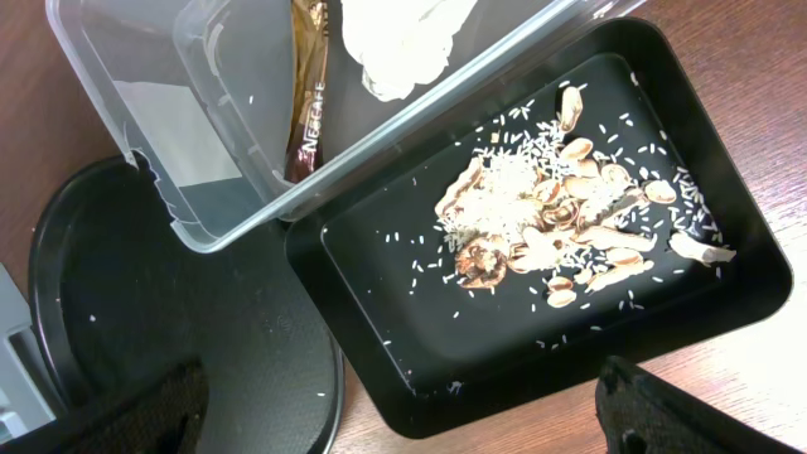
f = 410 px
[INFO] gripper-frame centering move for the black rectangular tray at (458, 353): Right: 5 cm; down: 16 cm
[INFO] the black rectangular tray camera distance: 32 cm
